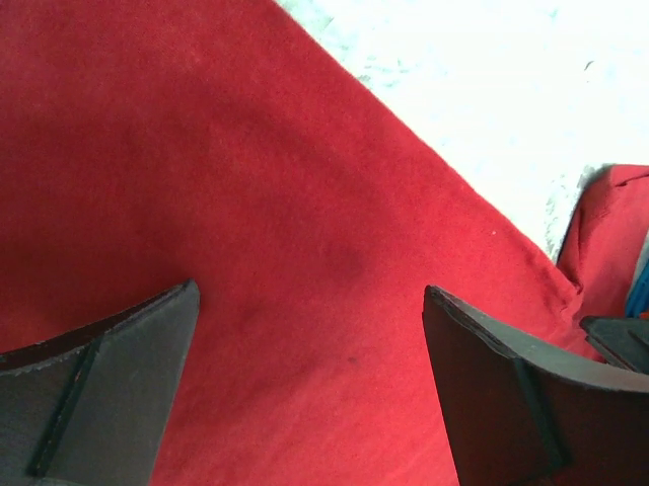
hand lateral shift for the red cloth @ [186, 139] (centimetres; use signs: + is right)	-4.0
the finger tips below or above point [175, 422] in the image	above
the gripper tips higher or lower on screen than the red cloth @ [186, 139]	lower
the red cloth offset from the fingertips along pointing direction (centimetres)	3.0
